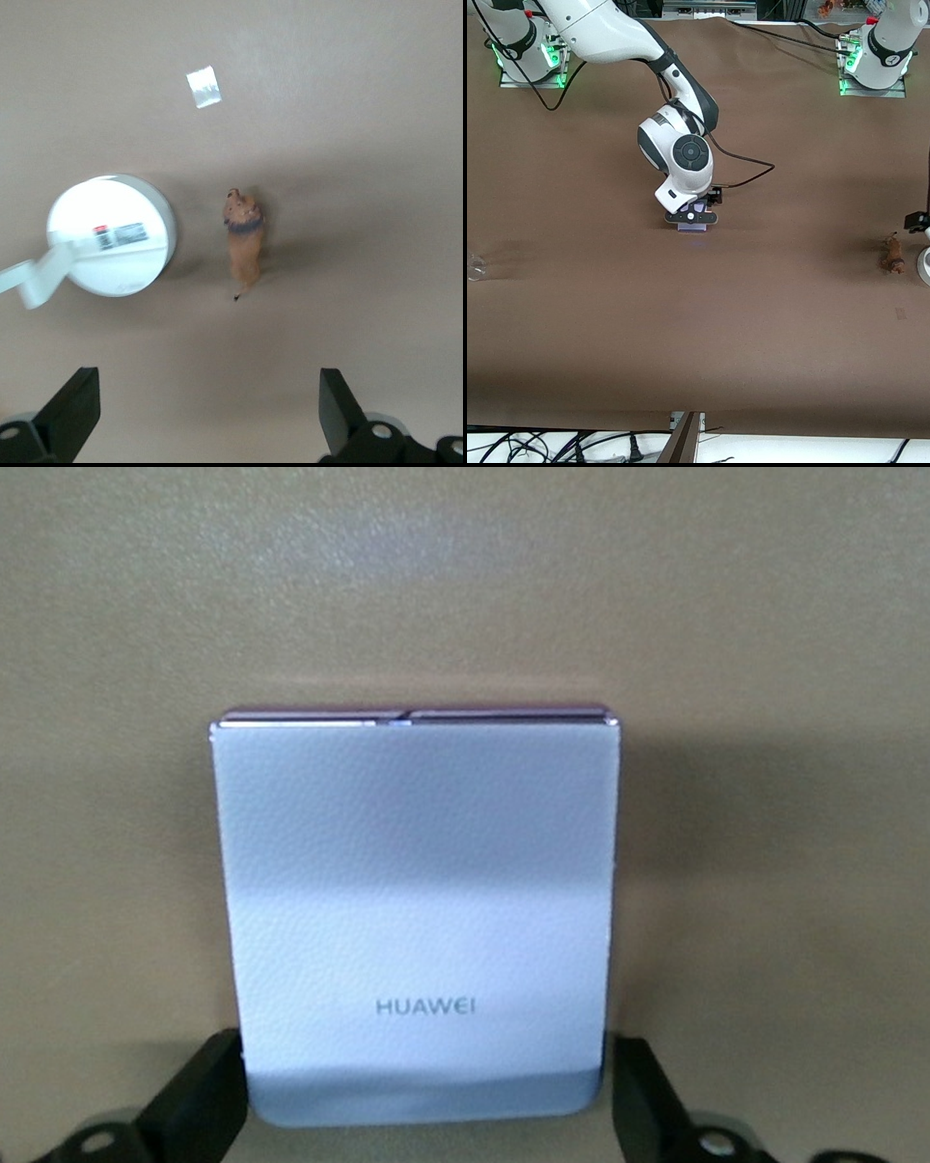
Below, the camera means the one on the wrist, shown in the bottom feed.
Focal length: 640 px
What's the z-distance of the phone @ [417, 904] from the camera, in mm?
The depth of the phone @ [417, 904] is 126 mm.
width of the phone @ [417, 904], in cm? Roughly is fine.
Edge to edge, the phone @ [417, 904] spans 8 cm.
